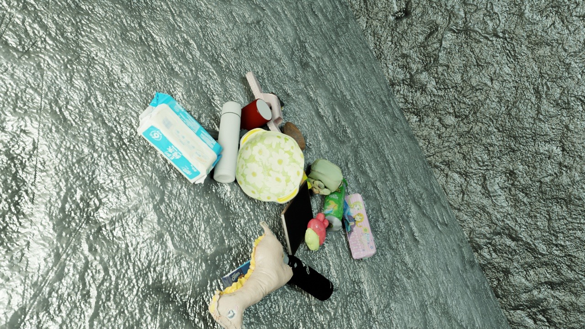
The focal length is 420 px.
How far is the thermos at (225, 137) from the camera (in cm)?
107.5
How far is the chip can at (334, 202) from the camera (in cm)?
142.8
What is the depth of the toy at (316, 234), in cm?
127.5
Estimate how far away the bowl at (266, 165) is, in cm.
113.1
